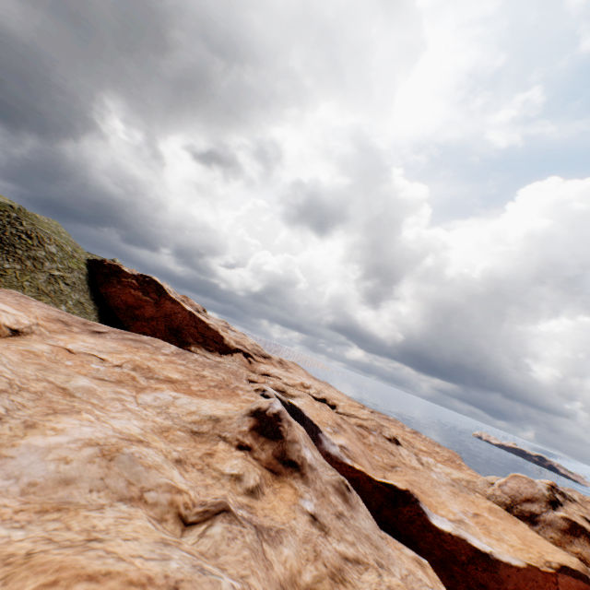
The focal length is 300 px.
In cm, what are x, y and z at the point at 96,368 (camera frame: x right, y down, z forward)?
(-1382, 510, 2052)

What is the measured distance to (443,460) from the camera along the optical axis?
161 ft

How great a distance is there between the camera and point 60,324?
25.0 meters

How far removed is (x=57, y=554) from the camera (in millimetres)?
5516

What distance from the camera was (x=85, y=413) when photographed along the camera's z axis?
12.4 metres

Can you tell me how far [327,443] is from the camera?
2414 cm

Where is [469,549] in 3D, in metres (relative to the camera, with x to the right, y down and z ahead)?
(11.47, 16.74, 19.38)

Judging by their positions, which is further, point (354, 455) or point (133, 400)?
point (354, 455)

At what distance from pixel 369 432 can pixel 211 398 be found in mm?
20179

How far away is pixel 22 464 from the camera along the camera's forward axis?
827 centimetres

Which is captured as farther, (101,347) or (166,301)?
(166,301)

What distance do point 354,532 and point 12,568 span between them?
1450 centimetres

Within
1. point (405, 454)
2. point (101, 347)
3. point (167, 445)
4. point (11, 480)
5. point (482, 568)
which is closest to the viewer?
point (11, 480)

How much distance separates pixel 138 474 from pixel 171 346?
2158 centimetres

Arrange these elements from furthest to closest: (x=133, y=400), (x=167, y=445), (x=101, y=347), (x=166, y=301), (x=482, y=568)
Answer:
(x=166, y=301) → (x=101, y=347) → (x=482, y=568) → (x=133, y=400) → (x=167, y=445)

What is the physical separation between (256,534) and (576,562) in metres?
26.8

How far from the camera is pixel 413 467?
3136cm

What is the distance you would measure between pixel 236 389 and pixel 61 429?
621 inches

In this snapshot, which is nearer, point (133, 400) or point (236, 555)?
point (236, 555)

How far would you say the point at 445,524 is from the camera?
67.4ft

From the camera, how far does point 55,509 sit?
23.9 feet

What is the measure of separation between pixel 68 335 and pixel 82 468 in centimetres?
1953

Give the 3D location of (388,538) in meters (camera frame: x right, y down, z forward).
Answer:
(5.34, 13.92, 16.84)
